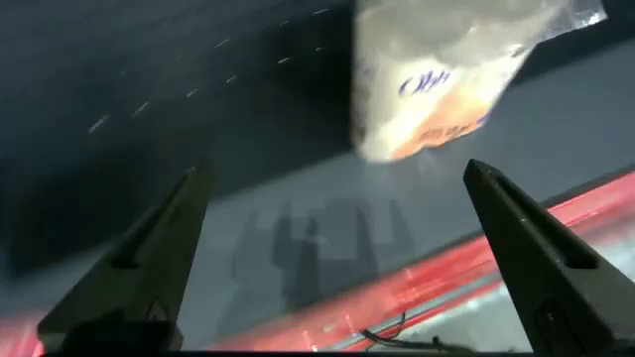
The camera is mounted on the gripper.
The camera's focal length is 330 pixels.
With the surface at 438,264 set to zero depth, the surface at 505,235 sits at -217 mm.
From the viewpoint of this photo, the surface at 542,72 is 396 mm away.
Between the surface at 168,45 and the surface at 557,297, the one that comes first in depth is the surface at 557,297.
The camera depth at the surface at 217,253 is 334 mm.
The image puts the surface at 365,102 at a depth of 277 mm.
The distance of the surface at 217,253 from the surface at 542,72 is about 430 mm.
